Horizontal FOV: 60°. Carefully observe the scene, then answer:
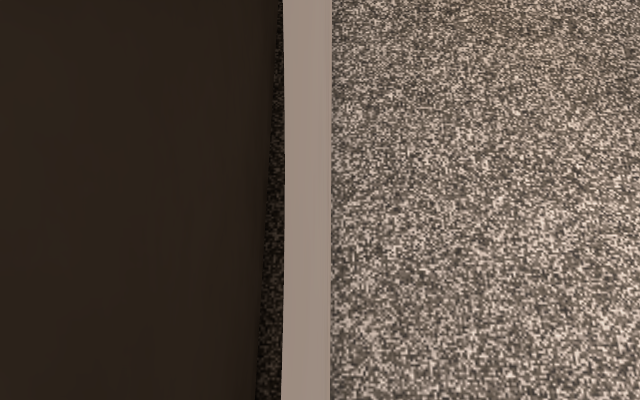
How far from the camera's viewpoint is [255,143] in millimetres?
1102

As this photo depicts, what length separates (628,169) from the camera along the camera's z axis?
131.1 centimetres

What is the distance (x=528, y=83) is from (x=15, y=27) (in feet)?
4.447

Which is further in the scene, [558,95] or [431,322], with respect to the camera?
[558,95]

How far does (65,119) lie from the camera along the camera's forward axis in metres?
0.316

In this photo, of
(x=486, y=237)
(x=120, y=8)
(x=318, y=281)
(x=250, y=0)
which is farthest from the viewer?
(x=486, y=237)

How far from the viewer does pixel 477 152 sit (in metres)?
1.338

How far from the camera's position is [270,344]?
3.788 ft

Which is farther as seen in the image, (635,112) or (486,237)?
(635,112)

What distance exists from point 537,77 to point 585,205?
365mm

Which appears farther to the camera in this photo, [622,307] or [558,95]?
[558,95]

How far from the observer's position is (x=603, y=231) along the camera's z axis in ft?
4.091

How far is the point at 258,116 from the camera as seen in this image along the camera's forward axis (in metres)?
1.145

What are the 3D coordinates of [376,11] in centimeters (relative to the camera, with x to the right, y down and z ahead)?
(15.6, -51.9, 152.9)

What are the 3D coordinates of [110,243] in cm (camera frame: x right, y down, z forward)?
(-14.4, 3.0, 38.1)

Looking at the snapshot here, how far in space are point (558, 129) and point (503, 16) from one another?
1.218 feet

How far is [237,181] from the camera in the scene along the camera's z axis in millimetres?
893

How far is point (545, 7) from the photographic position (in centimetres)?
152.5

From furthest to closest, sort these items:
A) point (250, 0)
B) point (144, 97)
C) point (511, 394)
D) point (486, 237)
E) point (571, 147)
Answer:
point (571, 147)
point (486, 237)
point (511, 394)
point (250, 0)
point (144, 97)

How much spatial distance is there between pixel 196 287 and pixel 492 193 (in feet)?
2.837

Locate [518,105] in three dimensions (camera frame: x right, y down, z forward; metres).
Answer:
(0.497, -0.237, 1.392)

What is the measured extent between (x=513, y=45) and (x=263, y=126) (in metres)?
0.725

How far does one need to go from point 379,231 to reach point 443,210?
6.19 inches
